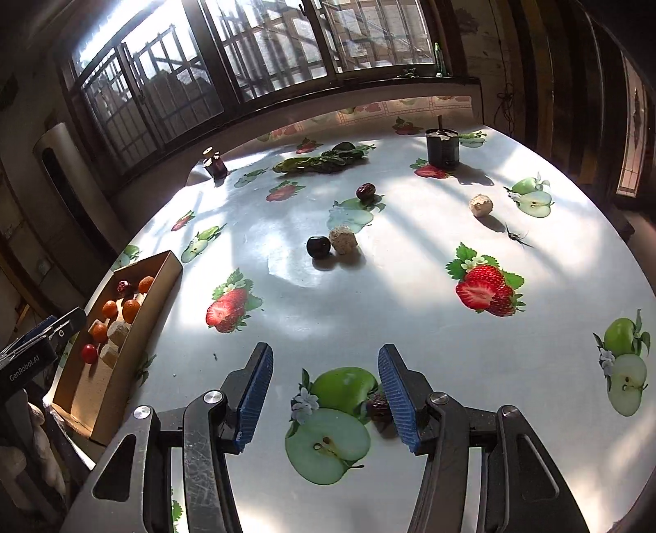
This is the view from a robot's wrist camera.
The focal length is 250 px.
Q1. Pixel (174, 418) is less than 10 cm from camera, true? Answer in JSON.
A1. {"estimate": true}

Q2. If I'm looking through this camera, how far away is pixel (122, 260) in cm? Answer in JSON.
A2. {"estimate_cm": 45.2}

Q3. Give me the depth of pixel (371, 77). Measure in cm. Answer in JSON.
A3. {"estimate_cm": 98.2}

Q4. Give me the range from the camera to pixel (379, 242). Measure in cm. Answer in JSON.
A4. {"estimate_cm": 27.5}

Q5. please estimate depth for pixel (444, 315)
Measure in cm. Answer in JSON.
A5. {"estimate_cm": 19.1}

